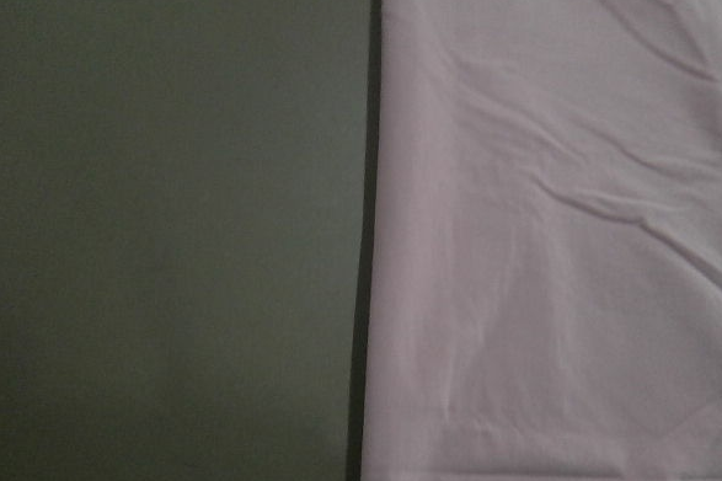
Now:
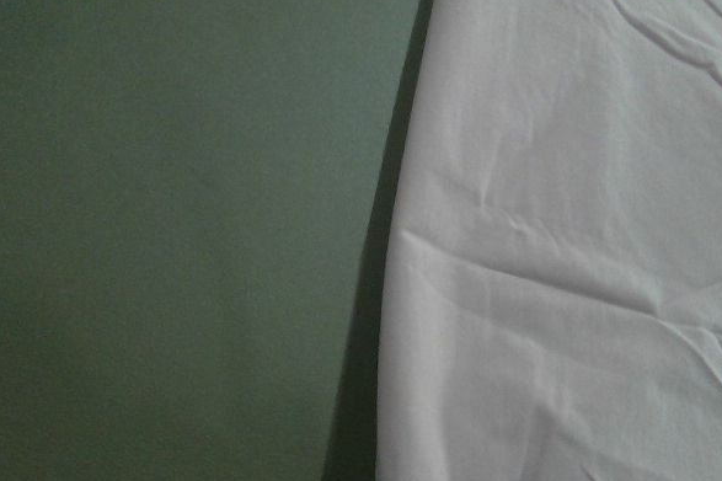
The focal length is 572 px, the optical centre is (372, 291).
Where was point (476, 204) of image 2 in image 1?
[441, 419]
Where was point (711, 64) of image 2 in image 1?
[641, 218]
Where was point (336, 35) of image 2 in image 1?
[293, 293]
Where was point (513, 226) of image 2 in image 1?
[477, 430]
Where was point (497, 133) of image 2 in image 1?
[451, 344]
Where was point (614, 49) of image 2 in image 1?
[548, 231]
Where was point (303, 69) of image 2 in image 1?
[267, 335]
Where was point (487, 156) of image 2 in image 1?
[445, 369]
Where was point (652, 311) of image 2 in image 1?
[619, 475]
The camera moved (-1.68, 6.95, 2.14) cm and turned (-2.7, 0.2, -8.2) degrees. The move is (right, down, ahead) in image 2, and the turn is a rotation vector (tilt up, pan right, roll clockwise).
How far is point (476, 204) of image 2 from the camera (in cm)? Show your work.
In image 1: (441, 419)
Lens distortion: small
Without the rotation = (441, 419) rotated by (2.7, -0.2, 8.2) degrees = (421, 399)
Shift in y = 399 - 204 = 195 px
Pixels from centre = 399 - 291 = 108 px
Depth = (focal length * move down - pixels from centre * move ahead) / shift = (572 * 6.95 - 108 * 2.14) / 195 = (3975.4 - 231.12) / 195 = 3744.28 / 195 = 19.2 cm
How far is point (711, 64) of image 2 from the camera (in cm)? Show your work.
In image 1: (641, 218)
Lens distortion: small
Without the rotation = (641, 218) rotated by (2.7, -0.2, 8.2) degrees = (650, 230)
Shift in y = 230 - 64 = 166 px
Pixels from centre = 230 - 291 = -61 px
Depth = (focal length * move down - pixels from centre * move ahead) / shift = (572 * 6.95 - (-61) * 2.14) / 166 = (3975.4 - (-130.54)) / 166 = 4105.94 / 166 = 24.7 cm
